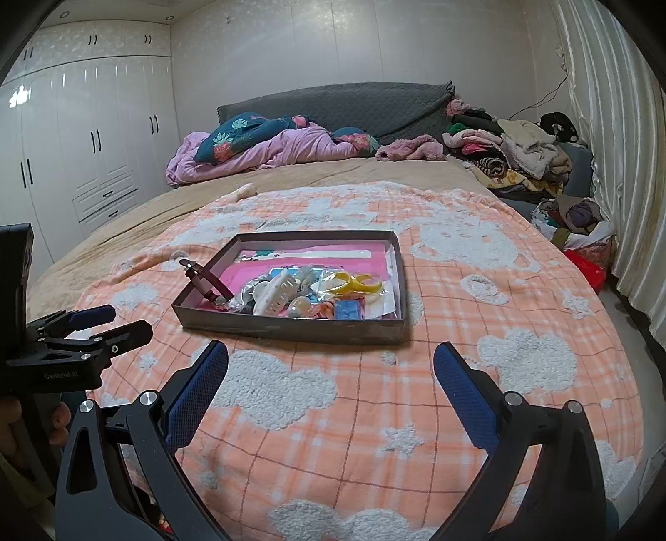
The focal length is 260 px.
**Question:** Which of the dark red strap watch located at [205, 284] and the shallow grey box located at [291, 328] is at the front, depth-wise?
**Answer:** the shallow grey box

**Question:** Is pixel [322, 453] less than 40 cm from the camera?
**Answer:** yes

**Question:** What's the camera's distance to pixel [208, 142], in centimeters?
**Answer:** 136.9 cm

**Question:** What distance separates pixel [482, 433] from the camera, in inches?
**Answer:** 2.4 in

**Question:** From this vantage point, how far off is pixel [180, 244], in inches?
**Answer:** 22.8 in

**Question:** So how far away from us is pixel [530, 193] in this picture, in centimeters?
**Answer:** 121.2 cm

